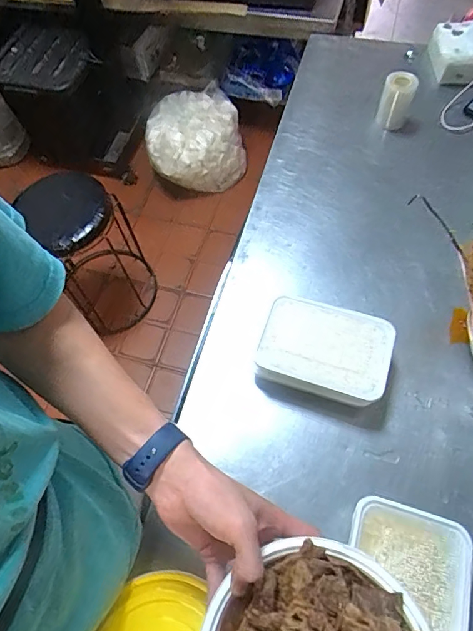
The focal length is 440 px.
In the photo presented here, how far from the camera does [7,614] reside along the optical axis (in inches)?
12.06

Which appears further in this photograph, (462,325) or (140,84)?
(140,84)

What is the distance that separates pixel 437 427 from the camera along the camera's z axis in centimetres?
57.8

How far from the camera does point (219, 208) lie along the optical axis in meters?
1.868

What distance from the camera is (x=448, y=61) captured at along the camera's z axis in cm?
93.3

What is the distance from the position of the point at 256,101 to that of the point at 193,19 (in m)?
0.456

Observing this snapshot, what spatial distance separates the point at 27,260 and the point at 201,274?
1393 millimetres

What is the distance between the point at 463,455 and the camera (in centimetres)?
55.7

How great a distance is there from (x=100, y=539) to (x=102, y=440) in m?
0.119

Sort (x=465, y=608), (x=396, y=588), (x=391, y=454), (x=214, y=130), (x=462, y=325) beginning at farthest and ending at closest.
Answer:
(x=214, y=130) → (x=462, y=325) → (x=391, y=454) → (x=465, y=608) → (x=396, y=588)

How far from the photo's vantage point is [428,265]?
702 millimetres

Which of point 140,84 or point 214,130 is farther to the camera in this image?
point 140,84

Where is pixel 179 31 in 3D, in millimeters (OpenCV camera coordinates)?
(-237, -1173, 1821)

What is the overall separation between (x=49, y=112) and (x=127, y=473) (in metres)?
1.666

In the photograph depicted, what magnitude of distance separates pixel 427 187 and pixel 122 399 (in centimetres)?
68.1

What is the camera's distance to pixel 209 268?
1.716 meters

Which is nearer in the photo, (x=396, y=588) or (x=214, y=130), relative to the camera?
(x=396, y=588)

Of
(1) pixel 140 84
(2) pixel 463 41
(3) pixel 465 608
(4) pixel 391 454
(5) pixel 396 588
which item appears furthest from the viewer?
(1) pixel 140 84

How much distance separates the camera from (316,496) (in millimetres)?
542

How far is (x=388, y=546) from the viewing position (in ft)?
1.448

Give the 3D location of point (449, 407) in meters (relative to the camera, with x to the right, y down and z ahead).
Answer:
(0.284, 0.123, 0.587)

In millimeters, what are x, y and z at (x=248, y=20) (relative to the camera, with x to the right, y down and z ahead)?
(38, -970, 1448)

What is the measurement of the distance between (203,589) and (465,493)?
326 mm
